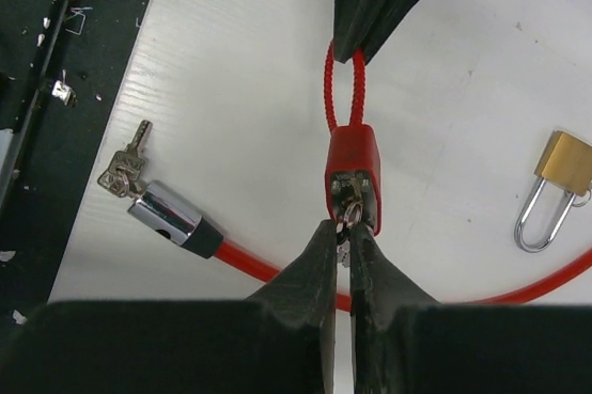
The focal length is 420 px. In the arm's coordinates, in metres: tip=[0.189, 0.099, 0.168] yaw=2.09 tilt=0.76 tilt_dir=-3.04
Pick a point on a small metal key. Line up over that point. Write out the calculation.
Small metal key: pixel (126, 164)
Going straight down, the gripper lands at: (264, 165)
Offset right in the picture ≈ -0.086 m
Offset up in the picture ≈ 0.008 m
Picture right, in the arm's axes = (cos(yaw), sin(yaw)) = (cos(2.09), sin(2.09)) = (-0.496, 0.868)
Picture up, in the arm's axes = (-sin(yaw), cos(yaw)) = (-0.868, -0.496)
Move = offset right × picture right + offset up × picture up = -0.086 × (-0.496, 0.868) + 0.008 × (-0.868, -0.496) = (0.036, -0.079) m
New position = tip + move = (0.189, 0.099) + (0.036, -0.079) = (0.225, 0.020) m
Distance to move = √(0.036² + (-0.079)²) = 0.087 m
Lined up before moving (within 0.02 m)? 0.087 ≥ 0.02, so no
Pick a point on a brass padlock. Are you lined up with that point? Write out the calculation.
Brass padlock: pixel (569, 164)
Going straight down, the gripper lands at: (264, 165)
Offset right in the picture ≈ 0.276 m
Offset up in the picture ≈ -0.014 m
Picture right, in the arm's axes = (cos(yaw), sin(yaw)) = (cos(2.09), sin(2.09)) = (-0.496, 0.868)
Picture up, in the arm's axes = (-sin(yaw), cos(yaw)) = (-0.868, -0.496)
Move = offset right × picture right + offset up × picture up = 0.276 × (-0.496, 0.868) + (-0.014) × (-0.868, -0.496) = (-0.125, 0.247) m
New position = tip + move = (0.189, 0.099) + (-0.125, 0.247) = (0.064, 0.346) m
Distance to move = √((-0.125)² + 0.247²) = 0.277 m
Lined up (within 0.02 m)? 0.277 ≥ 0.02, so no
